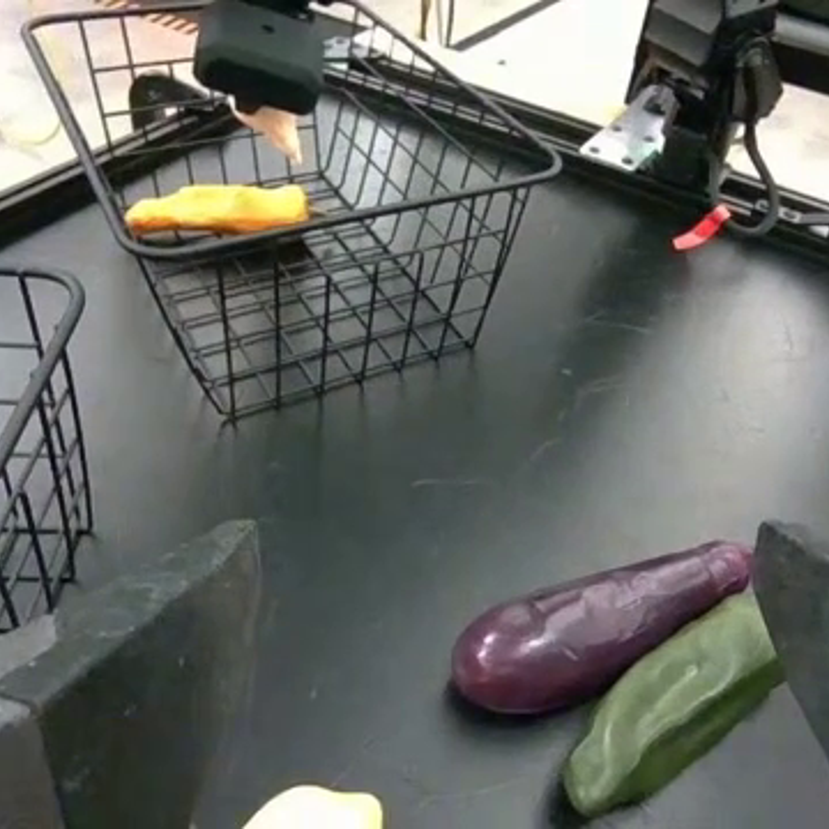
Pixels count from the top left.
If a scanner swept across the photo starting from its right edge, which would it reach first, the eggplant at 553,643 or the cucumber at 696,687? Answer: The cucumber
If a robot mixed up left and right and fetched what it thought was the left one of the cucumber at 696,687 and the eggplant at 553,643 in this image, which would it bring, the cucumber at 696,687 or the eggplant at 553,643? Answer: The cucumber
